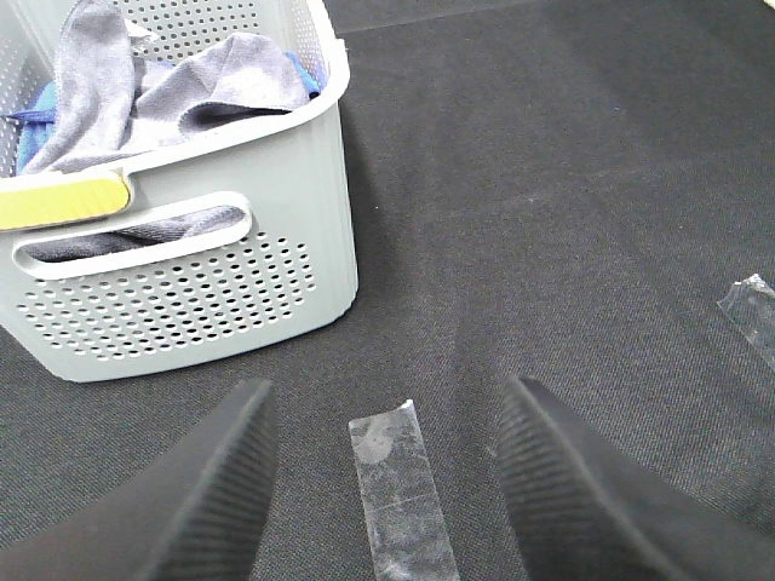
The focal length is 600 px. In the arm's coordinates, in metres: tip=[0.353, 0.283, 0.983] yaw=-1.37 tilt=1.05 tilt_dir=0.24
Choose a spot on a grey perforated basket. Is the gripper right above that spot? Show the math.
Grey perforated basket: pixel (218, 291)
Spot straight below the gripper: below the image
Error right in the image ≈ -0.110 m
Error up in the image ≈ 0.168 m
Image right, in the arm's axes = (cos(yaw), sin(yaw)) = (cos(-1.37), sin(-1.37)) = (0.199, -0.980)
Image up, in the arm's axes = (-sin(yaw), cos(yaw)) = (0.980, 0.199)
Move = error right * image right + error up * image up = -0.110 * (0.199, -0.980) + 0.168 * (0.980, 0.199) = (0.143, 0.141) m
Goal = tip + move = (0.353, 0.283) + (0.143, 0.141) = (0.496, 0.424) m
Distance to move = sqrt(0.143^2 + 0.141^2) = 0.201 m
Lined up (within 0.02 m)? 0.201 >= 0.02, so no
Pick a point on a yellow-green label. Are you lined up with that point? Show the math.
Yellow-green label: pixel (61, 203)
Spot straight below the gripper: below the image
Error right in the image ≈ -0.152 m
Error up in the image ≈ 0.146 m
Image right, in the arm's axes = (cos(yaw), sin(yaw)) = (cos(-1.37), sin(-1.37)) = (0.199, -0.980)
Image up, in the arm's axes = (-sin(yaw), cos(yaw)) = (0.980, 0.199)
Move = error right * image right + error up * image up = -0.152 * (0.199, -0.980) + 0.146 * (0.980, 0.199) = (0.113, 0.178) m
Goal = tip + move = (0.353, 0.283) + (0.113, 0.178) = (0.466, 0.461) m
Distance to move = sqrt(0.113^2 + 0.178^2) = 0.211 m
Lined up (within 0.02 m)? 0.211 >= 0.02, so no
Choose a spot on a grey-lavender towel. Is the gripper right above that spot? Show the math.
Grey-lavender towel: pixel (170, 90)
Spot straight below the gripper: below the image
Error right in the image ≈ -0.181 m
Error up in the image ≈ 0.369 m
Image right, in the arm's axes = (cos(yaw), sin(yaw)) = (cos(-1.37), sin(-1.37)) = (0.199, -0.980)
Image up, in the arm's axes = (-sin(yaw), cos(yaw)) = (0.980, 0.199)
Move = error right * image right + error up * image up = -0.181 * (0.199, -0.980) + 0.369 * (0.980, 0.199) = (0.326, 0.251) m
Goal = tip + move = (0.353, 0.283) + (0.326, 0.251) = (0.679, 0.534) m
Distance to move = sqrt(0.326^2 + 0.251^2) = 0.411 m
Lined up (within 0.02 m)? 0.411 >= 0.02, so no
